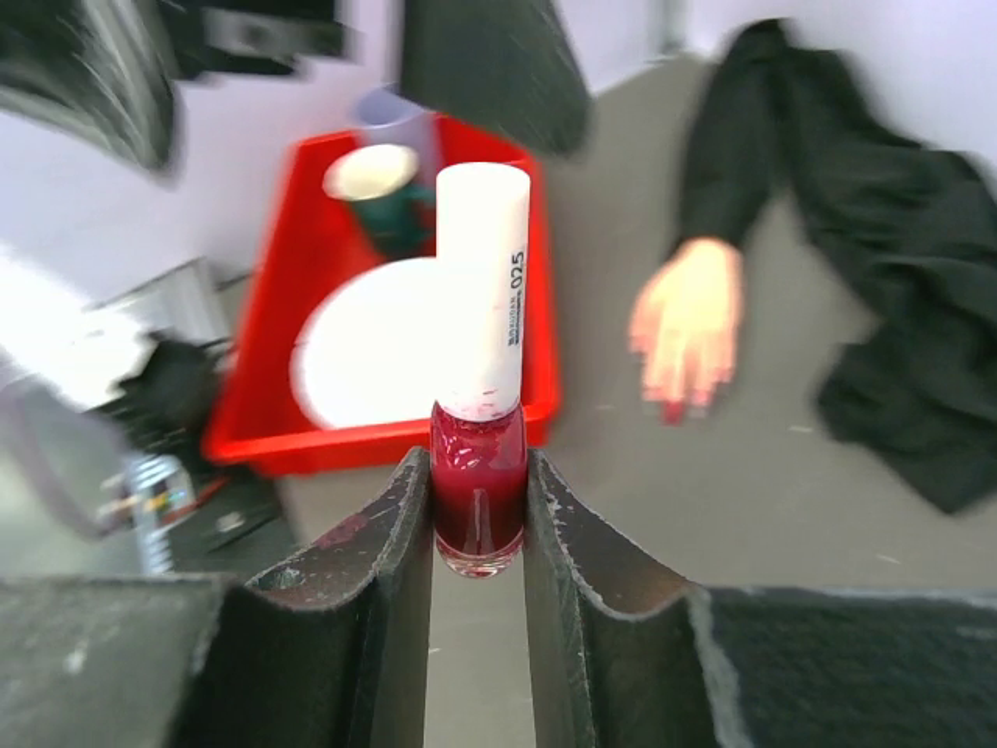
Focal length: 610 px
Operator: In a selfie-style mirrored version of this photo, is the black cloth near <898, 211> on the right side?
Robot: no
Operator: With the gripper at the image centre, which of its sides is more likely to bump the black cloth near <898, 211>, right or left?
Robot: right
